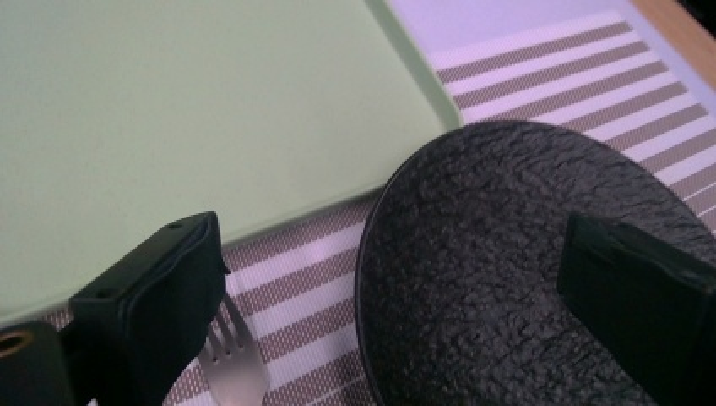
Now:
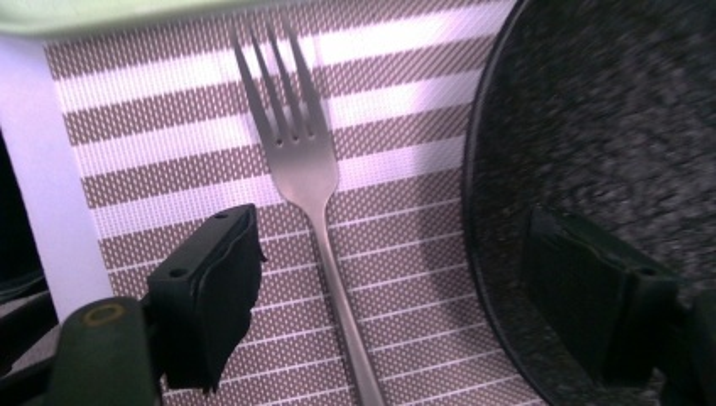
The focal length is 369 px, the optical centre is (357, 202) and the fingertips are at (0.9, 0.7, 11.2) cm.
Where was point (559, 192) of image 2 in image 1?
[444, 343]
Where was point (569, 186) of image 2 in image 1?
[450, 338]
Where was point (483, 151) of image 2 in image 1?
[371, 328]
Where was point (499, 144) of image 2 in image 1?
[382, 320]
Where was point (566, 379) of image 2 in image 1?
out of view
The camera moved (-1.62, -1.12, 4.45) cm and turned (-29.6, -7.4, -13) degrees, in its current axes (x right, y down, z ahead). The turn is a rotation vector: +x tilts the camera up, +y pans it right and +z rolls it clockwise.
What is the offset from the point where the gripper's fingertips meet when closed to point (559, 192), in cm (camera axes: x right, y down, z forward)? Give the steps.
In image 1: (444, 343)
Lens distortion: small
Corrected for the turn = (444, 343) rotated by (29.6, 7.4, 13) degrees = (477, 169)
Disparity in x = 477 - 559 = -82 px
Pixels from centre = 477 - 357 = 120 px
Depth = (focal length · move right - pixels from centre · move ahead) / disparity = (369 · (-1.62) - 120 · 4.45) / (-82) = (-597.78 - 534) / (-82) = -1131.78 / (-82) = 13.8 cm
Right of the camera = (x - centre x) · depth / focal length = (559 - 357) · 13.8 / 369 = 7.6 cm
Down from the camera = (y - centre y) · depth / focal length = (192 - 202) · 13.8 / 369 = -0.4 cm
Offset = (right, down, depth) - fingertips = (7.6, -0.4, 13.8) - (0.9, 0.7, 11.2) = (6.7, -1.1, 2.6) cm
Between the fingers? no
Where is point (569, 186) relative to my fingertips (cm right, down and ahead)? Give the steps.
In image 1: (450, 338)
Lens distortion: small
Corrected for the turn = (450, 338) rotated by (29.6, 7.4, 13) degrees = (484, 166)
Disparity in x = 484 - 569 = -85 px
Pixels from centre = 484 - 357 = 127 px
Depth = (focal length · move right - pixels from centre · move ahead) / disparity = (369 · (-1.62) - 127 · 4.45) / (-85) = (-597.78 - 565.15) / (-85) = -1162.93 / (-85) = 13.7 cm
Right of the camera = (x - centre x) · depth / focal length = (569 - 357) · 13.7 / 369 = 7.9 cm
Down from the camera = (y - centre y) · depth / focal length = (186 - 202) · 13.7 / 369 = -0.6 cm
Offset = (right, down, depth) - fingertips = (7.9, -0.6, 13.7) - (0.9, 0.7, 11.2) = (7.0, -1.3, 2.5) cm
Between the fingers? no
